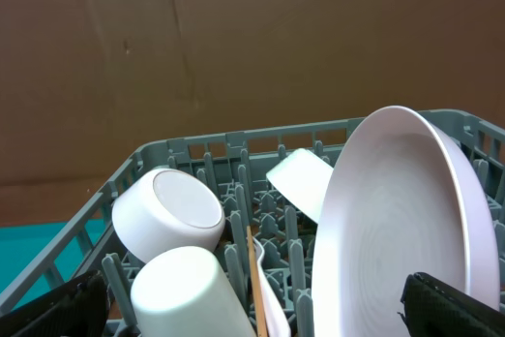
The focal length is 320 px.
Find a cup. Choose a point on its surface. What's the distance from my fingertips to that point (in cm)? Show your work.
Where the fingertips would meet: pixel (254, 288), depth ≈ 9.5 cm
Cup: pixel (191, 314), depth ≈ 17.4 cm
Forward = object depth − fingertip depth = 17.4 − 9.5 = 7.9 cm
Right of the fingertips ≈ -3.6 cm
Down from the fingertips ≈ 4.4 cm
Total distance = √(forward² + right² + down²) = √(7.9² + (-3.6)² + 4.4²) = 9.7 cm
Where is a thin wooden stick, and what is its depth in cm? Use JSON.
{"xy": [259, 309], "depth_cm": 25.5}
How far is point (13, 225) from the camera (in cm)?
53.0
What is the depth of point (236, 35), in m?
0.540
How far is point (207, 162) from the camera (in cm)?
50.8
